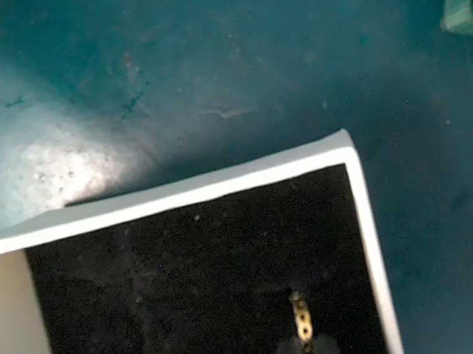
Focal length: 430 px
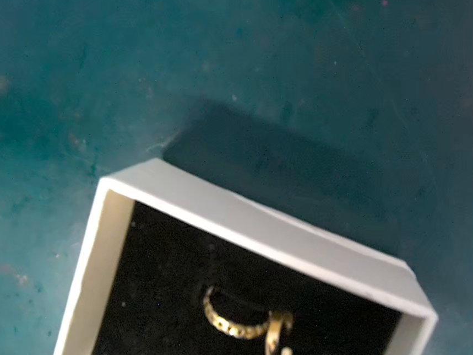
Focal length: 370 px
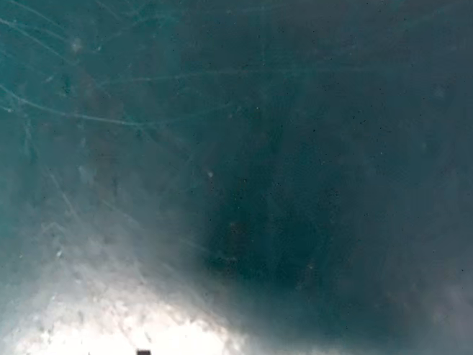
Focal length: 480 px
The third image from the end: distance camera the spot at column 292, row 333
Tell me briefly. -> Looks like 0.111 m.
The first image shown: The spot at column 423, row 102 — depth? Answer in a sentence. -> It's 0.106 m away.
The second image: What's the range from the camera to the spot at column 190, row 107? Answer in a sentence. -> I'd say 0.121 m.
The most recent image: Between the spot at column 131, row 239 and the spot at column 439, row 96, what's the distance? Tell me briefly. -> Roughly 0.077 m in a straight line.
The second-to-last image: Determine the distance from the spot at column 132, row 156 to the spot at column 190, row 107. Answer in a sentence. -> That's roughly 0.025 m.
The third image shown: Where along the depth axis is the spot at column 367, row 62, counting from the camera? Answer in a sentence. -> I'd say 0.115 m.
